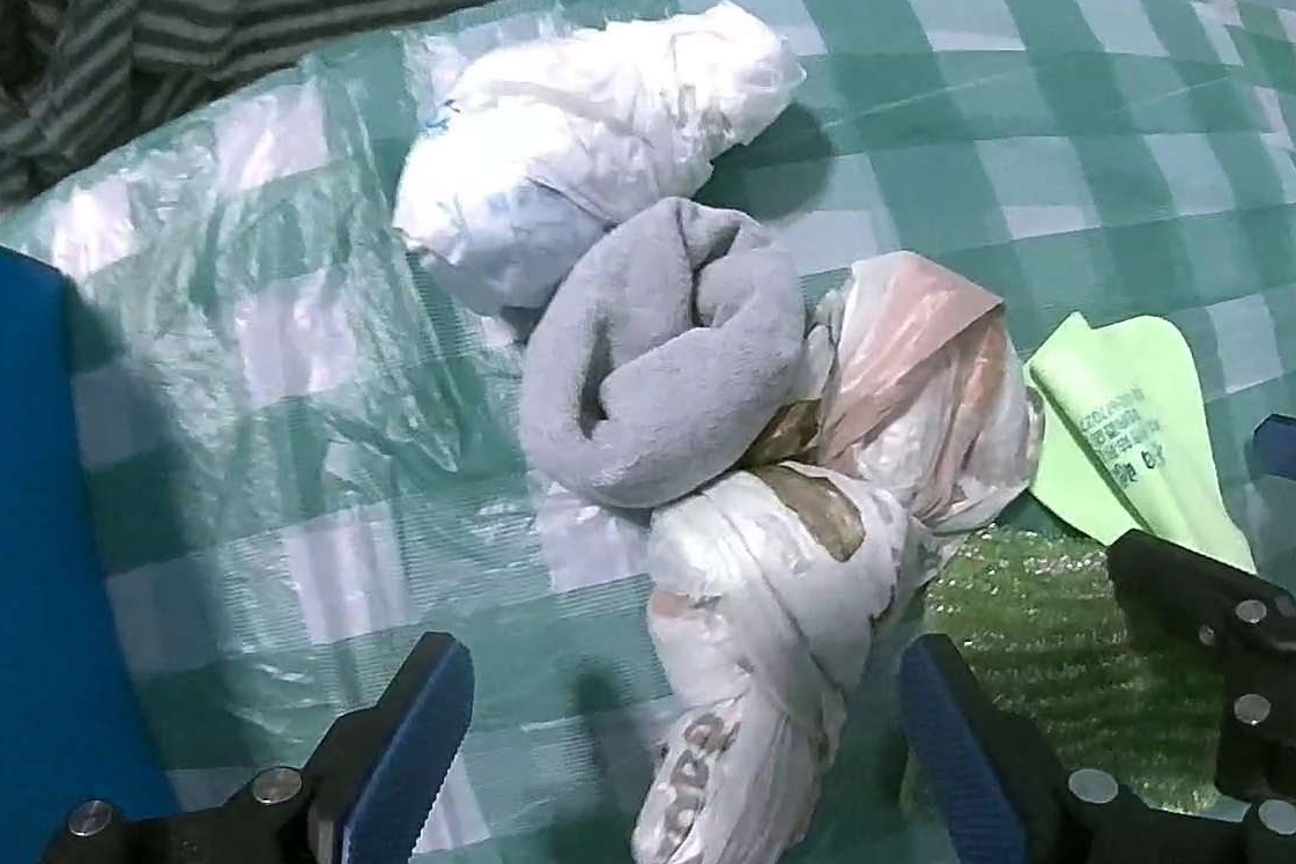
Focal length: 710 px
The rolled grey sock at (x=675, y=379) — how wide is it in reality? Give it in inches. Approx. 1.8 in.
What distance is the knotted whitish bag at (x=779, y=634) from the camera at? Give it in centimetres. Approx. 12.3 cm.
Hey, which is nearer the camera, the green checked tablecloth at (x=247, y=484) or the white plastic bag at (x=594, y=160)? The white plastic bag.
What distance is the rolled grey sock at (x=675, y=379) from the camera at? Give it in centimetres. Approx. 12.0 cm.
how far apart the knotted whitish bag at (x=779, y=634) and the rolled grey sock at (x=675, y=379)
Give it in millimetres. Approx. 48 mm.
